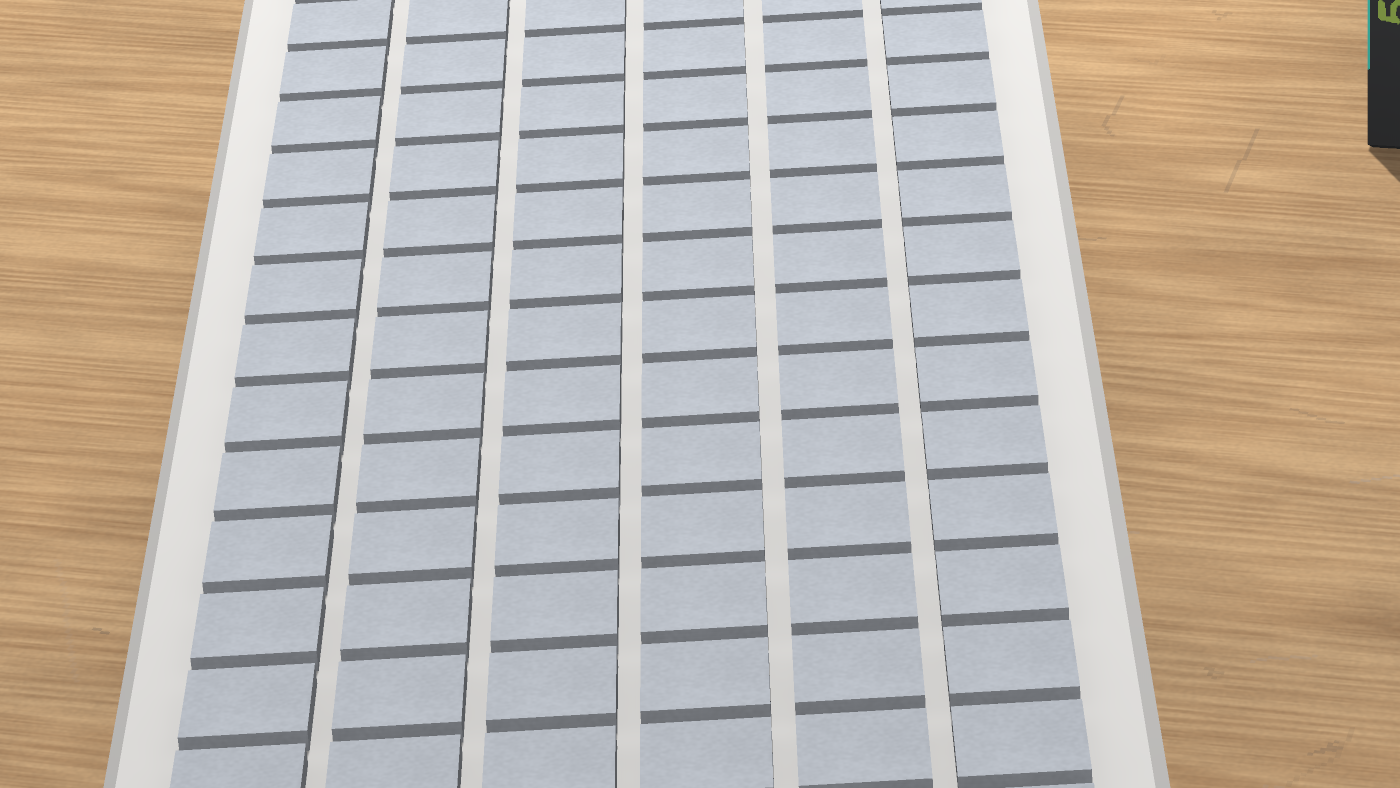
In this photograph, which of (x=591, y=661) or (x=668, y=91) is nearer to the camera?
(x=591, y=661)

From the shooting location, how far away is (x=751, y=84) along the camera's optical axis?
78.6cm

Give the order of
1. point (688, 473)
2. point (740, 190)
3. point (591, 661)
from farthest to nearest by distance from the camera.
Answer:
point (740, 190), point (688, 473), point (591, 661)

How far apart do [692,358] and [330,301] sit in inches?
2.21

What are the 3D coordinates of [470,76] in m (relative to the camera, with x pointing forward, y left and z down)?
(0.788, 0.036, -0.050)

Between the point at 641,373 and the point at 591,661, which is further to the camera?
the point at 641,373

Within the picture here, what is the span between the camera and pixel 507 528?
660 millimetres

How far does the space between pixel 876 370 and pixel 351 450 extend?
0.07 meters

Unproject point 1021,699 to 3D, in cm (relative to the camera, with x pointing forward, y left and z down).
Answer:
(61.7, -3.9, 3.7)

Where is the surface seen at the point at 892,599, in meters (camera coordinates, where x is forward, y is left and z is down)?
(0.637, -0.024, 0.026)

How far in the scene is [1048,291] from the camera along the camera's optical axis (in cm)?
71.7

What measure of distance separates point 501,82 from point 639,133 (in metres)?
0.03

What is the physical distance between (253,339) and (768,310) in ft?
0.24

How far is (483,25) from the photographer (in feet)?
2.64

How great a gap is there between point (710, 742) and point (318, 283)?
142 millimetres

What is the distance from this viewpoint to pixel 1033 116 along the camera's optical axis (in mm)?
769

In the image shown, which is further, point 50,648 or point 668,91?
point 668,91

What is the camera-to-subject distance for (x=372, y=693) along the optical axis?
625mm

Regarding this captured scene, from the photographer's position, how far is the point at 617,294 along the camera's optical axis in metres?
0.72

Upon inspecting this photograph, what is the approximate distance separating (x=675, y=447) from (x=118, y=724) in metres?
0.09

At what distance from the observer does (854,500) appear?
2.167 feet

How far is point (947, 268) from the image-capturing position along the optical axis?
2.357 ft

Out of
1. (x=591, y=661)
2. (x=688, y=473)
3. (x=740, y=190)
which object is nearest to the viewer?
(x=591, y=661)
